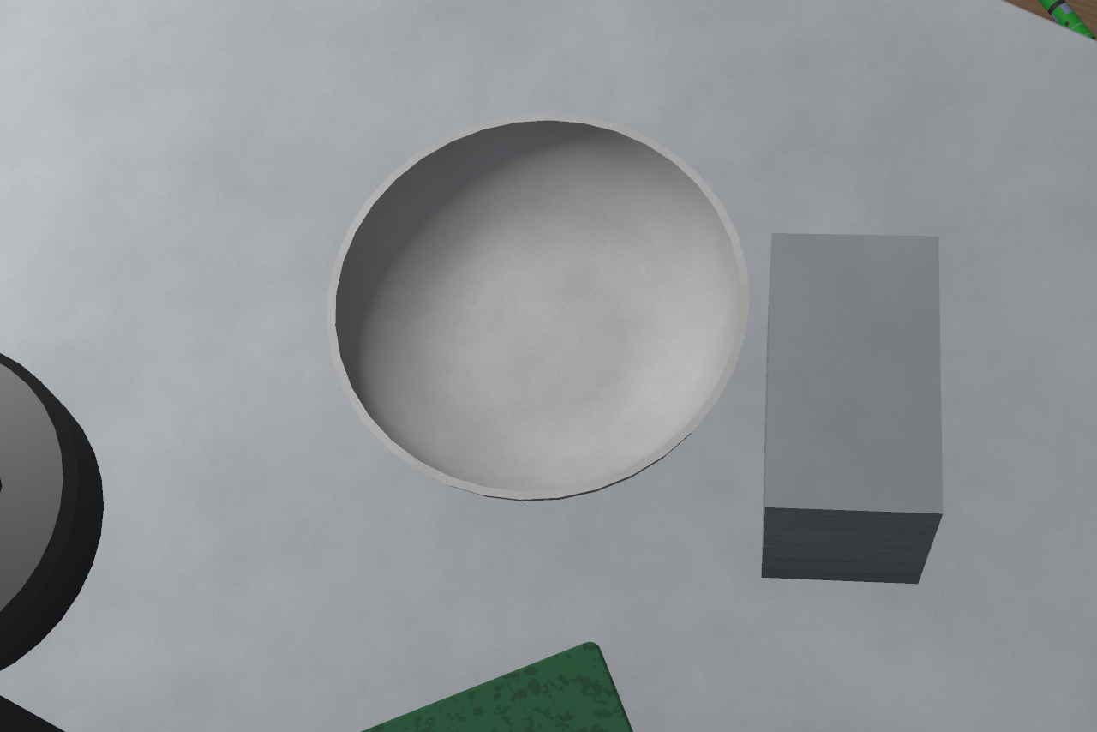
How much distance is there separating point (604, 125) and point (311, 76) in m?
0.14

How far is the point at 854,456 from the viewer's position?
1.772ft

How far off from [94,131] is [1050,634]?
0.41m

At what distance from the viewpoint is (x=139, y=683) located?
24.20 inches

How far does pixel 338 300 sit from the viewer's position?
0.62 metres

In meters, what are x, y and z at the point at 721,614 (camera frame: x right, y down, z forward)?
(0.059, 0.085, 0.605)

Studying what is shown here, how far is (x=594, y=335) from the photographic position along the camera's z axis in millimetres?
645

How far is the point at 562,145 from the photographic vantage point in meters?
0.65

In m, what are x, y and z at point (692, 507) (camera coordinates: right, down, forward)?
(0.050, 0.050, 0.620)

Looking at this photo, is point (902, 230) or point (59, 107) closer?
point (902, 230)

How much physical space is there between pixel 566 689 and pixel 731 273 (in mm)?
157

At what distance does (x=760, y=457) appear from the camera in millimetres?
625

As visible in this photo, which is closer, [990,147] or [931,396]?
[931,396]

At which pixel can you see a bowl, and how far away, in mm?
(537, 307), 651 mm

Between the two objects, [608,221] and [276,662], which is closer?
[276,662]

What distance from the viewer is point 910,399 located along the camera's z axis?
546 mm

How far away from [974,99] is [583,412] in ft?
0.64

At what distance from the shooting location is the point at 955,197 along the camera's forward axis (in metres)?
0.66
